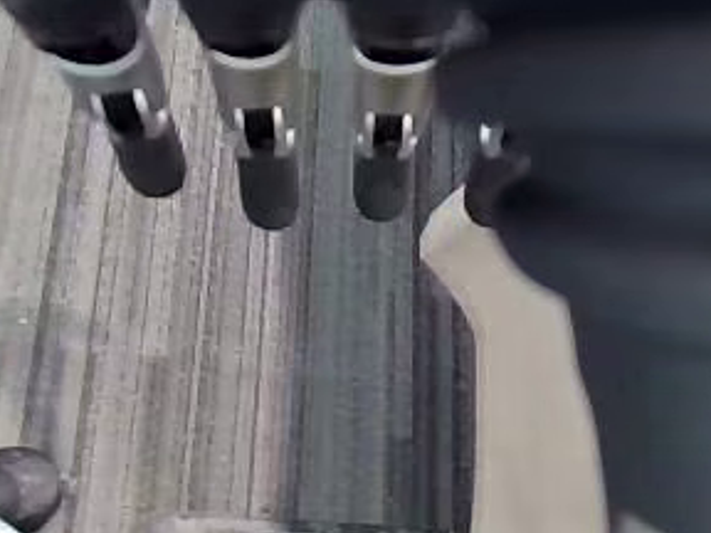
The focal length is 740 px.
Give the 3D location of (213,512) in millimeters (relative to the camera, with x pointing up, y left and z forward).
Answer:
(-191, 110, 565)

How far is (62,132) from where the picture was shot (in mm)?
630

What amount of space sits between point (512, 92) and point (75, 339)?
57.6cm

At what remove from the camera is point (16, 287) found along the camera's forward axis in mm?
579

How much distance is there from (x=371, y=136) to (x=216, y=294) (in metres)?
0.48

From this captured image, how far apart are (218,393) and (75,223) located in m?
0.18

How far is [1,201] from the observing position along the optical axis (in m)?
0.60

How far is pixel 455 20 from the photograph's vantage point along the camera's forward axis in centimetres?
10.7

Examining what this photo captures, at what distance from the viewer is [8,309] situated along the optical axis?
0.57 metres

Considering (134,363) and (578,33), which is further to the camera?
(134,363)

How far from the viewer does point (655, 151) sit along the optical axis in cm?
4.9

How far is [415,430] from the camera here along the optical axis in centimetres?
63.4

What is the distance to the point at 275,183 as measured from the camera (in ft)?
0.59

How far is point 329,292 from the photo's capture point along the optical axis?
652 mm

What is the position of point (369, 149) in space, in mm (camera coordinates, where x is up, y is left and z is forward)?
(25, -3, 163)

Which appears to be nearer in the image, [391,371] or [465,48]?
[465,48]

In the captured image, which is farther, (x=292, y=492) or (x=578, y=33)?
(x=292, y=492)

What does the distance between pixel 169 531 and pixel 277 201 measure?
44.2cm

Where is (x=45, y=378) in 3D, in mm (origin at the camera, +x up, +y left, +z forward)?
(-86, 237, 563)

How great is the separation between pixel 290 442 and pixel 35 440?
192 mm

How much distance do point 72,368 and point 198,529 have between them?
0.16 meters
